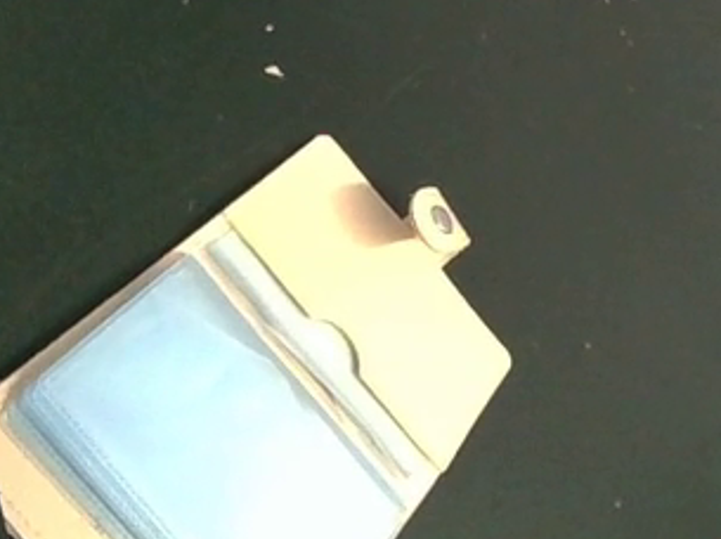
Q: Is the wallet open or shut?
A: The wallet is open.
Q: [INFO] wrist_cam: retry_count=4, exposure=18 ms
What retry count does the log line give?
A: The log line gives a retry count of 4.
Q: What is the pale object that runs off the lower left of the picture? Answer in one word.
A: Wallet
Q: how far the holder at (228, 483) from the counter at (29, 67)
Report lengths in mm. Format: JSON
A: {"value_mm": 126}
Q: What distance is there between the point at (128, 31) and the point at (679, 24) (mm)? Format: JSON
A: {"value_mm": 357}
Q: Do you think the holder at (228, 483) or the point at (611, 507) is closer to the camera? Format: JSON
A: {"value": "holder at (228, 483)"}
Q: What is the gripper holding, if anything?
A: No gripper can be clearly seen in the picture, and nothing is seen being held.
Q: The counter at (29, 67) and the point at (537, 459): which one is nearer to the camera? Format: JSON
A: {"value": "counter at (29, 67)"}
